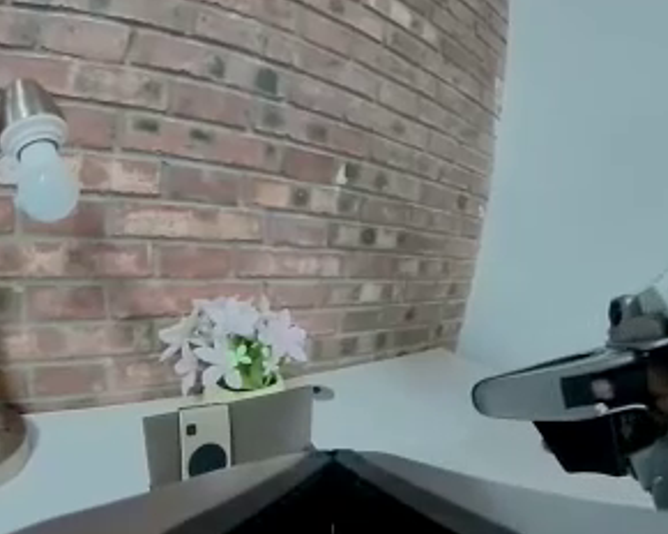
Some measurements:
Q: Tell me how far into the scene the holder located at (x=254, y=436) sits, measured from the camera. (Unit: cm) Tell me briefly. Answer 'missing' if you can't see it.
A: Maybe 28.6 cm.
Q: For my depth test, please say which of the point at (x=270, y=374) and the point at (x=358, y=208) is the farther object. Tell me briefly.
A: Farther: the point at (x=358, y=208)
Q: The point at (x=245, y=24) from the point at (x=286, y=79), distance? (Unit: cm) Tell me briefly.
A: Somewhere around 10.8 cm.
